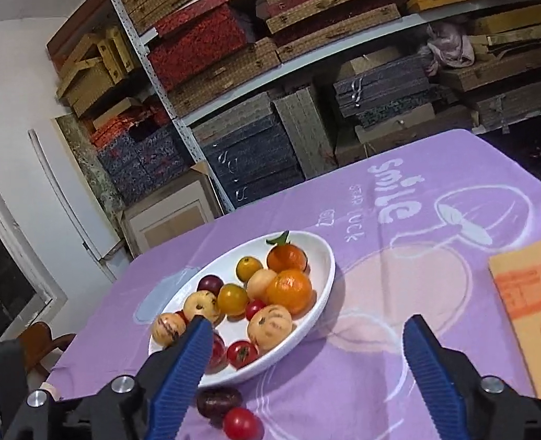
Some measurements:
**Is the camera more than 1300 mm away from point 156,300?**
No

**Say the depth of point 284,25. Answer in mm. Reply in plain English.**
Point 284,25 sits 1131 mm from the camera.

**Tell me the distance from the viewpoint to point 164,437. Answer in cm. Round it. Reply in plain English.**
Along the camera's viewing axis, point 164,437 is 7 cm out.

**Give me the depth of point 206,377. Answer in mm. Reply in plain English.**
The camera is separated from point 206,377 by 310 mm.

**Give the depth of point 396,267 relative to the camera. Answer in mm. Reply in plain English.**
Looking through the camera, point 396,267 is about 332 mm away.

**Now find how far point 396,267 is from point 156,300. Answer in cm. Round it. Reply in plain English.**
The actual distance between point 156,300 and point 396,267 is close to 44 cm.

